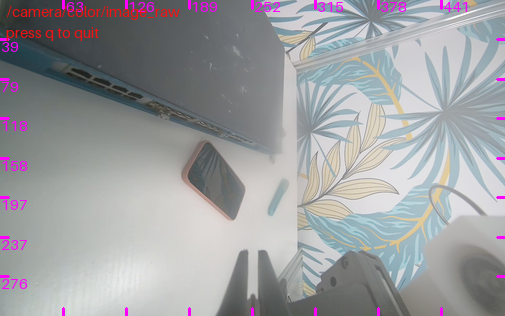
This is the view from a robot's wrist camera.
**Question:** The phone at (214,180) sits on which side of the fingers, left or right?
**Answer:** Left.

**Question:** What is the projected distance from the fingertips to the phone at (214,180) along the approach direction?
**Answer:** ~7.3 inches.

